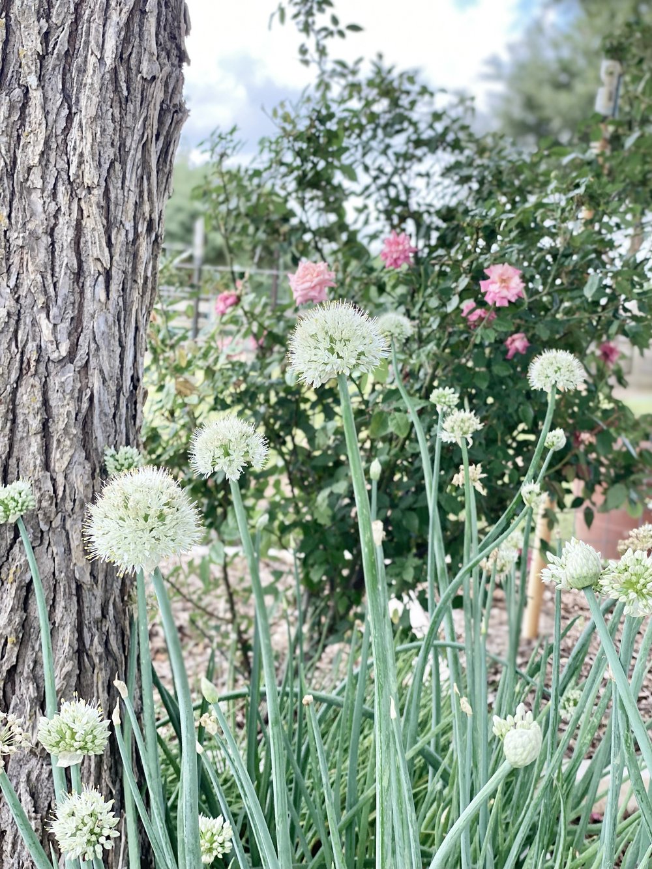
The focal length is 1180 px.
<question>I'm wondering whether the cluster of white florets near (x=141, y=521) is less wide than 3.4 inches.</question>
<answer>Yes</answer>
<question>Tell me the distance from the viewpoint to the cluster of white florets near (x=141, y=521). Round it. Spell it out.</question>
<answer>Twenty-six inches</answer>
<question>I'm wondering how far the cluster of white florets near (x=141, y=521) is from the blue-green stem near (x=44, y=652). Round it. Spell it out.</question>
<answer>Five inches</answer>
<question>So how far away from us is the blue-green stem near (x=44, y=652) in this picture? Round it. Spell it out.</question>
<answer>Twenty-eight inches</answer>
